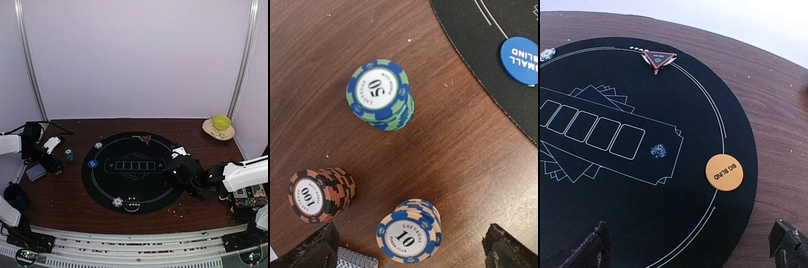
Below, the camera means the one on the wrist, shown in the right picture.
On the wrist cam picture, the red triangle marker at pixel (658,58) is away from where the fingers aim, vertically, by 8.0 cm up.
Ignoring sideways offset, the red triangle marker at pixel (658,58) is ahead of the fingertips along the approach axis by 28.7 cm.
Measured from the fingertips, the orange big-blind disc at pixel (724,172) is 14.3 cm away.
